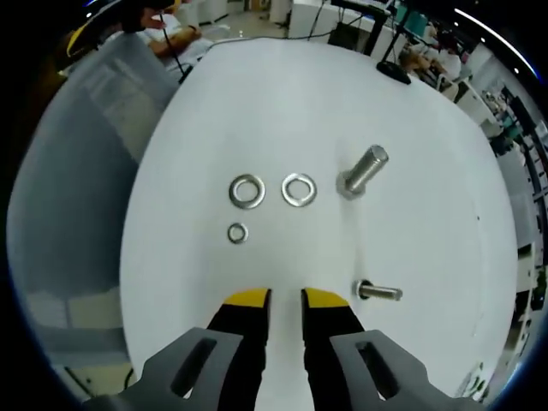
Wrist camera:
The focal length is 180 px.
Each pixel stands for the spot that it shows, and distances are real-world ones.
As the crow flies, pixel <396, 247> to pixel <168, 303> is 24.4 cm.
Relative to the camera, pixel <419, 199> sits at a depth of 19.1 cm.
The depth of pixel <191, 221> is 16.3 cm.
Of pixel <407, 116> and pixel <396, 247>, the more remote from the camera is pixel <407, 116>.
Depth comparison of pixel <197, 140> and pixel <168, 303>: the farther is pixel <197, 140>.
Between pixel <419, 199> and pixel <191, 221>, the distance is 27.5 cm.
